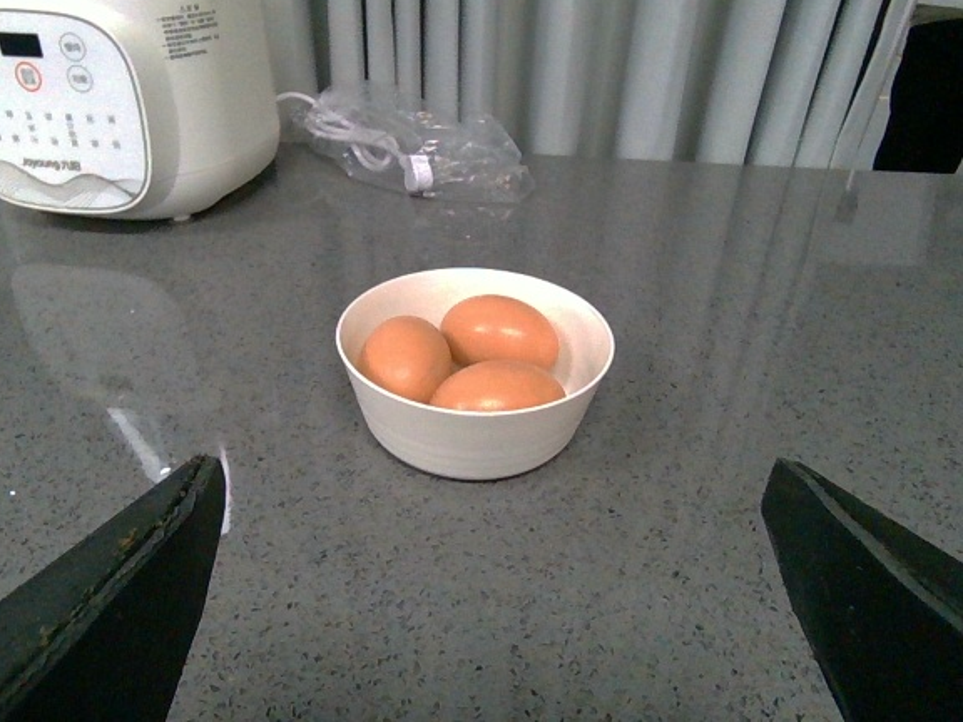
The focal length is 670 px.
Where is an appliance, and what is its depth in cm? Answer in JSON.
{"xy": [99, 49], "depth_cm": 40.6}
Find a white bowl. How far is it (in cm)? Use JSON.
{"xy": [458, 445], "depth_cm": 25.1}
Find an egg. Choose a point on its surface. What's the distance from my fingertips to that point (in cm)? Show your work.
Where the fingertips would meet: pixel (481, 478), depth: about 10.0 cm
Egg: pixel (492, 386), depth: about 25.5 cm
Ahead = object depth - fingertip depth = 25.5 - 10.0 = 15.5 cm
Right of the fingertips: about 1.6 cm
Down from the fingertips: about -0.1 cm
Total distance = sqrt(ahead^2 + right^2 + down^2) = sqrt(15.5^2 + 1.6^2 + (-0.1)^2) = 15.6 cm
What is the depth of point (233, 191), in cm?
56.6
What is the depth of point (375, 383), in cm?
27.7
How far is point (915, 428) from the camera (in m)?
0.304
